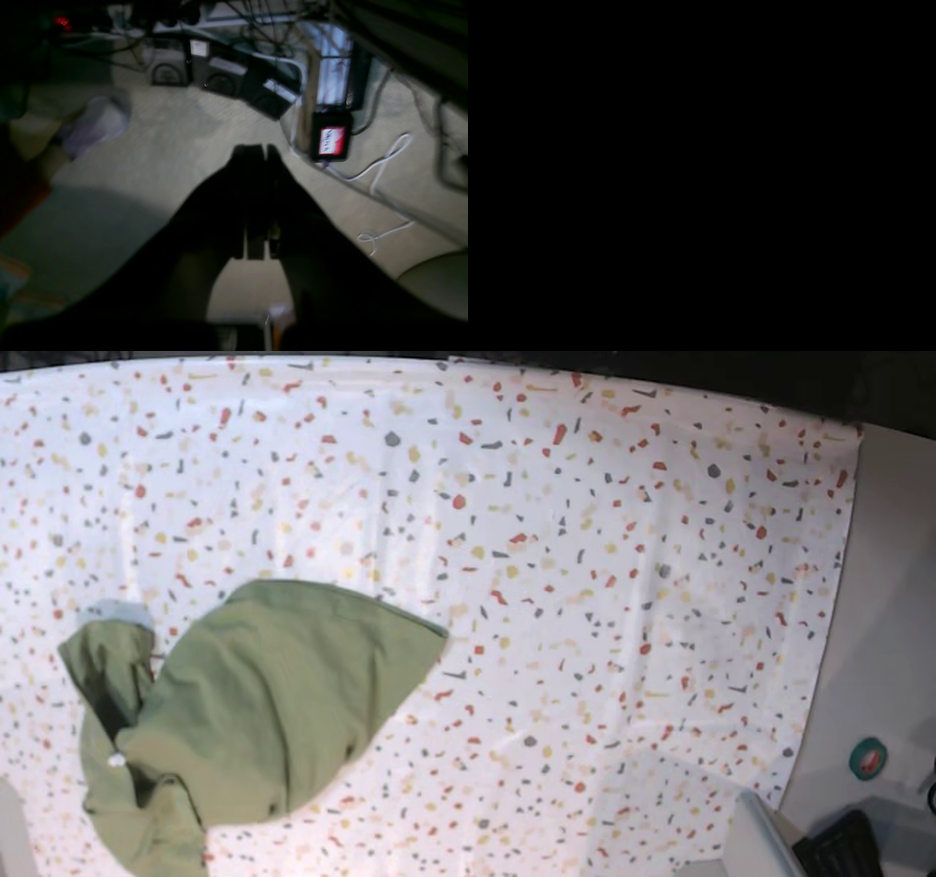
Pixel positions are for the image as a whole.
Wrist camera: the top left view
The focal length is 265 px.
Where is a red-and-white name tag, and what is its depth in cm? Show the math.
Location: (331, 141)
Endpoints: (319, 140), (344, 141)
Apparent span = √((344 - 319)² + (141 - 140)²) = 25 px
Actual span ≈ 6.3 cm
Depth = focal length · actual span / apparent span = 265 · 6.3 / 25 = 66.8 cm
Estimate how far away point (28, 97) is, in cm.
68.0
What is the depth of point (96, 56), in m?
0.615
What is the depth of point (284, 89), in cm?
64.0
